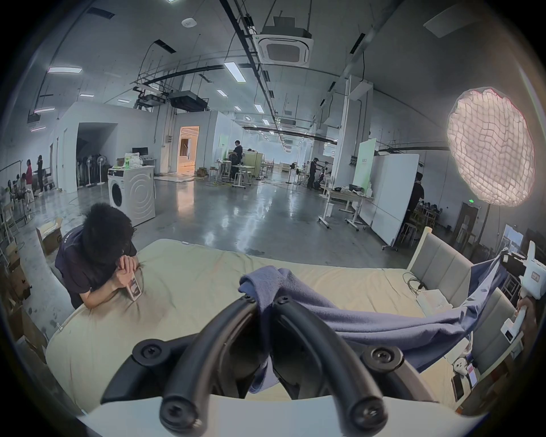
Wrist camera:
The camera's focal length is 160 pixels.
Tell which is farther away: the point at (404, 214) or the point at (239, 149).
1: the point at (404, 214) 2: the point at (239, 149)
2

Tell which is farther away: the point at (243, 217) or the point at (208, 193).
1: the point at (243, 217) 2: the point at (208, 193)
2

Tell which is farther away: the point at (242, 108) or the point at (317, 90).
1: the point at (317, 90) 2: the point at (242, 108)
2

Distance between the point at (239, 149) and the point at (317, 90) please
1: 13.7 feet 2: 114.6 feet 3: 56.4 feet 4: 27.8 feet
1

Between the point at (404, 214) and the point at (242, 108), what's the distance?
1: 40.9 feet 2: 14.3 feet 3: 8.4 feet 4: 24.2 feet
4

